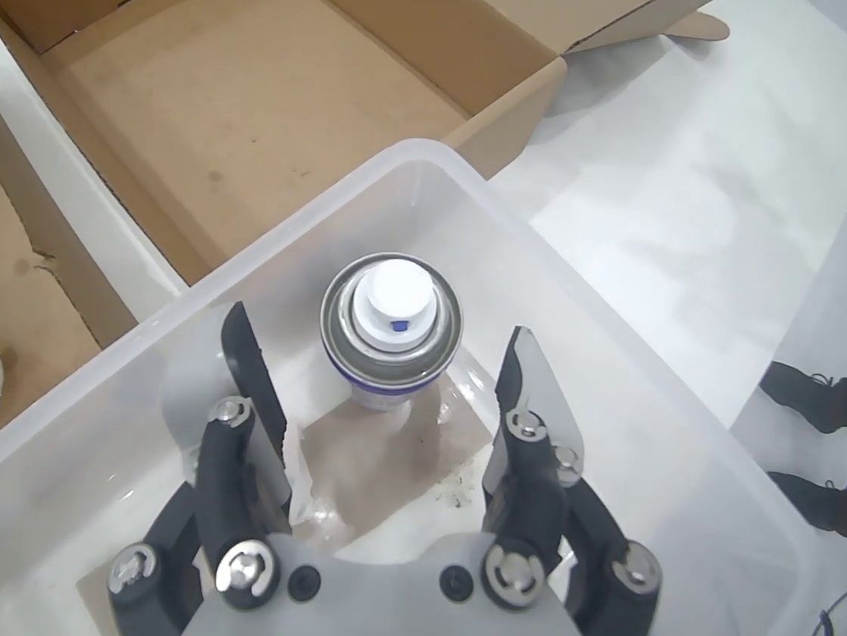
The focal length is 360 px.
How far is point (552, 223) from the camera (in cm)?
23.0
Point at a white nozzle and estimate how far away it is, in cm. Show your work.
Position in the image: (395, 301)
Edge pixels: (395, 258), (395, 352)
Size in the image = 352 - 258 = 94 px
Real size ~ 2.4 cm
Distance = focal length * real size / size in the image = 360 * 2.4 / 94 = 9.2 cm
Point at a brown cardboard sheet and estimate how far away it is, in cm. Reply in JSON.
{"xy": [237, 92], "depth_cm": 24.8}
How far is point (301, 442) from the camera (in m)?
0.19
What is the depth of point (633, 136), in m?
0.25
